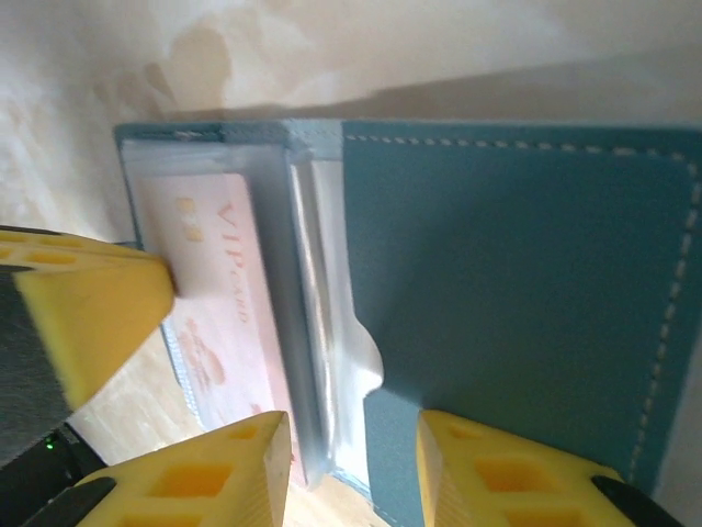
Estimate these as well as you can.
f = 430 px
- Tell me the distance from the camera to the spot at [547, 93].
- The depth is 63 mm.
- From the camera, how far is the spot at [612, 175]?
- The spot at [612, 175] sits about 55 mm away.
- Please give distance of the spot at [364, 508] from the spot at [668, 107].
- I'd say 128 mm.
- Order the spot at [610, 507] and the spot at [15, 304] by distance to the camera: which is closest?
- The spot at [610, 507], I think.
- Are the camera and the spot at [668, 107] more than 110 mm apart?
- no
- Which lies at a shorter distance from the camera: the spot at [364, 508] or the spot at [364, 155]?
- It's the spot at [364, 155].
